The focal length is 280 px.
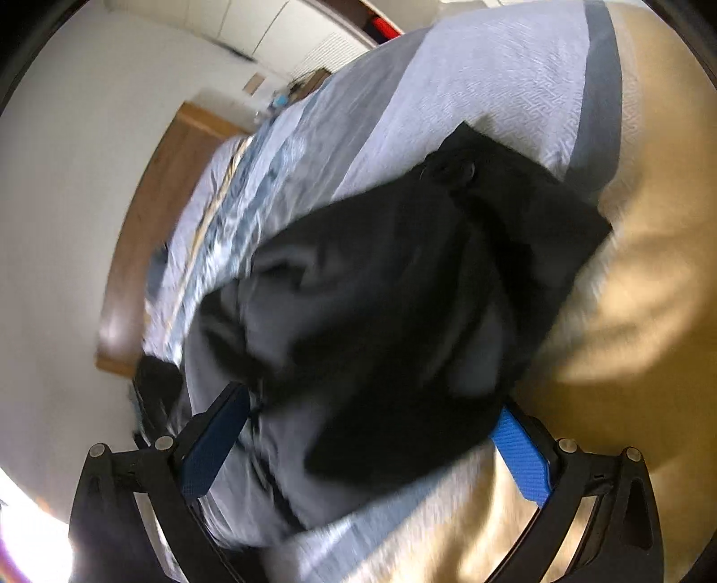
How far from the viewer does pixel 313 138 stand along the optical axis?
0.915 feet

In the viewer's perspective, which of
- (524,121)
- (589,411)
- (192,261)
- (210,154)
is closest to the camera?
(589,411)

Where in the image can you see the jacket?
(403, 292)

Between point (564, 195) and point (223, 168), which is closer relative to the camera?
point (564, 195)

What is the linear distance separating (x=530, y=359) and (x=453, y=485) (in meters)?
0.054

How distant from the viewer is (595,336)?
0.065 meters

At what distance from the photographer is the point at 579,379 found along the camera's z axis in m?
0.067

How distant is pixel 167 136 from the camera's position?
41.98 inches

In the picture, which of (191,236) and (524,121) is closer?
(524,121)

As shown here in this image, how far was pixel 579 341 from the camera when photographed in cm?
6.9

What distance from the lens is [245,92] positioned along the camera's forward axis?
1.245 metres

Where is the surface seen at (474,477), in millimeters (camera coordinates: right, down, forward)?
(39, 62, 80)

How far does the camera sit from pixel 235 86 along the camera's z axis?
1.190m

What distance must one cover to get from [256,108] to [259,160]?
126.4 cm

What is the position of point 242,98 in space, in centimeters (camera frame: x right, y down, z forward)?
(-76.9, -129.9, 125.4)

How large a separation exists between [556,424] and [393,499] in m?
0.072

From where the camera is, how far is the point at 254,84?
1.247 m

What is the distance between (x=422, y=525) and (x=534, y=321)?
89mm
